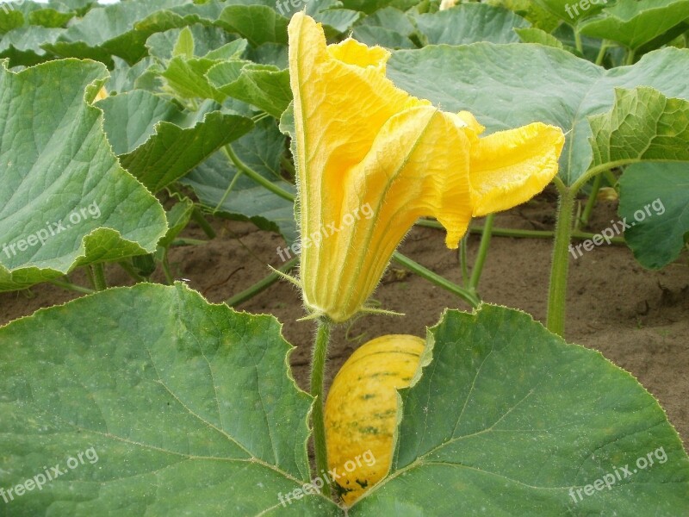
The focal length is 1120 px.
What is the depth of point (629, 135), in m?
0.647
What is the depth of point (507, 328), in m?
0.571
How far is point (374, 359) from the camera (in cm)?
69.6
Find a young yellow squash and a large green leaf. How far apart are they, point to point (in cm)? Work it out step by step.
Young yellow squash: pixel (368, 410), depth ~ 66.2 cm
Large green leaf: pixel (165, 134), depth ~ 73.0 cm
Difference across the image ~ 21.5 cm
Depth difference = 73.0 - 66.2 = 6.8 cm
Total distance = sqrt(difference across the image**2 + depth difference**2) = sqrt(21.5**2 + 6.8**2) = 22.5 cm
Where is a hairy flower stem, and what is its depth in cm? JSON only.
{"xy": [319, 397], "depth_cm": 59.4}
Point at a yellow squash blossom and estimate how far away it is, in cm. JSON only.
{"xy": [389, 168], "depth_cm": 51.8}
